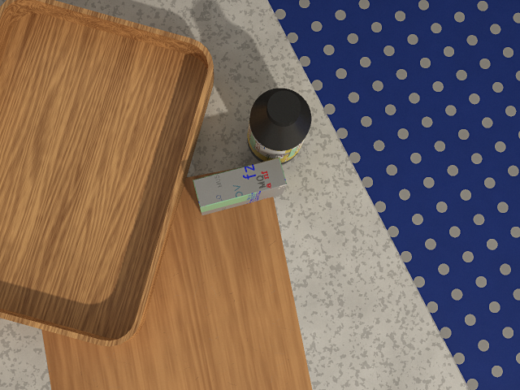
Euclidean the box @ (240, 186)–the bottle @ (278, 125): 0.080 metres
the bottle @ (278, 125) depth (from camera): 0.706 metres
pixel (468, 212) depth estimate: 1.500 metres
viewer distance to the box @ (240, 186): 0.754 metres
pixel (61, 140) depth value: 0.820 metres
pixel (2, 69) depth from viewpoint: 0.827 metres
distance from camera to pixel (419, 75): 1.531 metres
